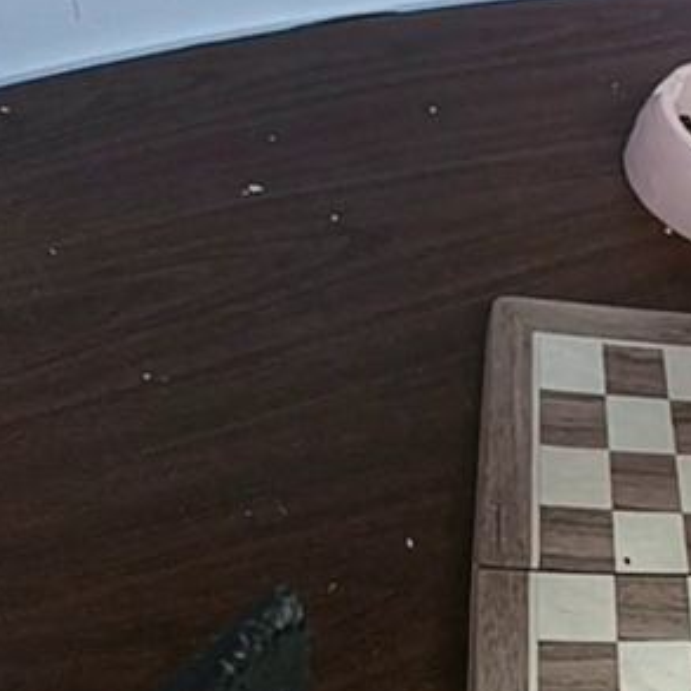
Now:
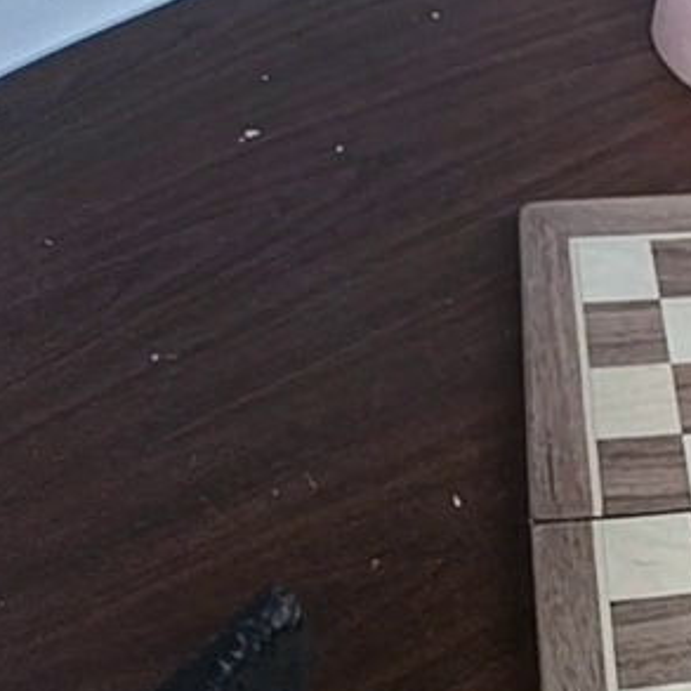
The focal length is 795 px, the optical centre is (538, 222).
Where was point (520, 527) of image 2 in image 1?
[461, 572]
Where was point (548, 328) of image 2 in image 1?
[507, 406]
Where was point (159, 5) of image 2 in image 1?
[177, 48]
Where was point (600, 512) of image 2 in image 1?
[536, 566]
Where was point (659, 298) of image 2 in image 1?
[604, 394]
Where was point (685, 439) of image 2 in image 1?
[614, 515]
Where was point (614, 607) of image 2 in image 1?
[541, 645]
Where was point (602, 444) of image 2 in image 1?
[544, 509]
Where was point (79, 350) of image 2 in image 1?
[74, 357]
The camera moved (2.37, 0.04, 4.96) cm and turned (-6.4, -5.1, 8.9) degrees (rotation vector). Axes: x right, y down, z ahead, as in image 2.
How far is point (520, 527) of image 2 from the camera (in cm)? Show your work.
Match in image 1: (461, 572)
Lens distortion: too large to triangulate
Depth by eye: about 27.7 cm
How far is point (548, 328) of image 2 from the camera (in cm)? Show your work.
Match in image 1: (507, 406)
Lens distortion: small
Without the rotation = (507, 406) rotated by (6.4, 5.1, -8.9) degrees = (599, 312)
Disparity in x = 599 - 548 = 51 px
Pixels from centre = 599 - 538 = 61 px
Depth = (focal length * move right - pixels from centre * move ahead) / disparity = (795 * 2.37 - 61 * 4.96) / 51 = (1884.15 - 302.56) / 51 = 1581.59 / 51 = 31.0 cm
